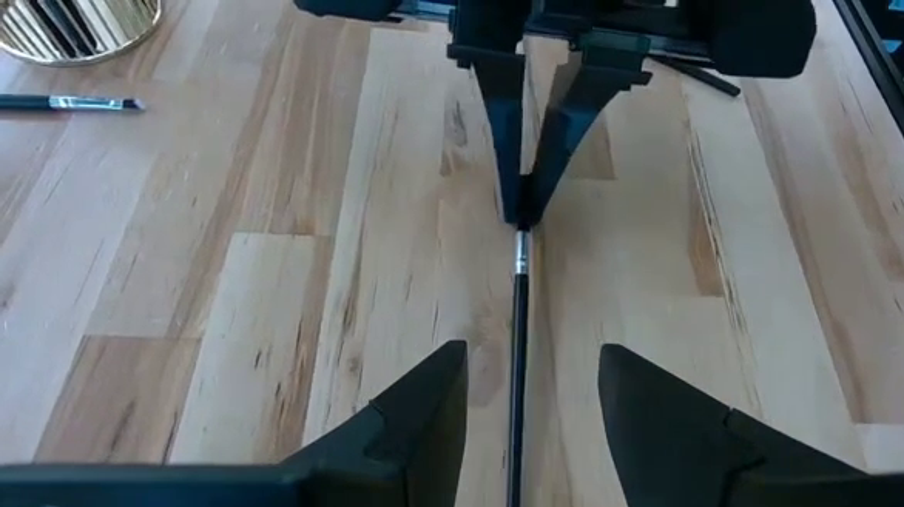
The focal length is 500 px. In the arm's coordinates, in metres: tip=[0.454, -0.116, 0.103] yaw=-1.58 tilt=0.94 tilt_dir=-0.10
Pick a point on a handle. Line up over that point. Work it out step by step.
Handle: pixel (517, 370)
Spot straight below the gripper: (496, 467)
Offset right in the image: about 0.008 m
Offset up in the image: about 0.036 m
Image right, in the arm's axes = (cos(yaw), sin(yaw)) = (cos(-1.58), sin(-1.58)) = (-0.009, -1.000)
Image up, in the arm's axes = (-sin(yaw), cos(yaw)) = (1.000, -0.009)
Move = offset right * image right + offset up * image up = 0.008 * (-0.009, -1.000) + 0.036 * (1.000, -0.009) = (0.036, -0.008) m
Goal = tip + move = (0.454, -0.116) + (0.036, -0.008) = (0.490, -0.124) m
Length of the move = sqrt(0.036^2 + (-0.008)^2) = 0.037 m
Lined up already (within 0.02 m)? 0.037 >= 0.02, so no
